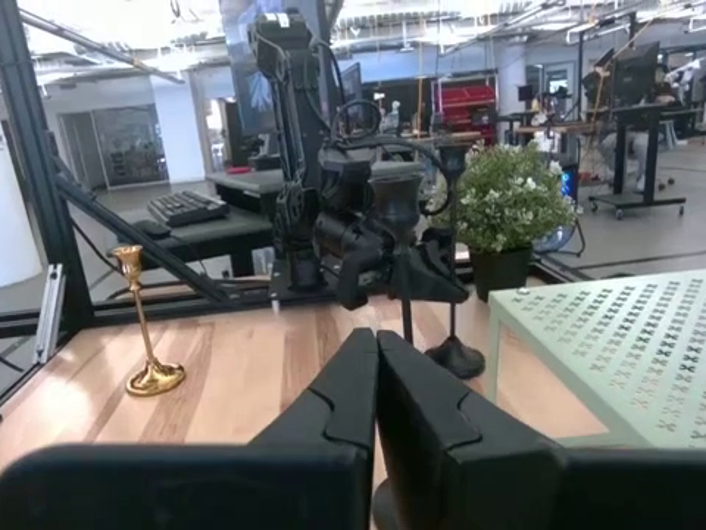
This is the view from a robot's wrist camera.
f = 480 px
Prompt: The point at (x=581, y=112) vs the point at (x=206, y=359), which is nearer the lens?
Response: The point at (x=206, y=359)

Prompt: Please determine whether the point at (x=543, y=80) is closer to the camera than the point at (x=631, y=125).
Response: No

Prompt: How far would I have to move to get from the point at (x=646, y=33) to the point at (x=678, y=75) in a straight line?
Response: 1.7 ft

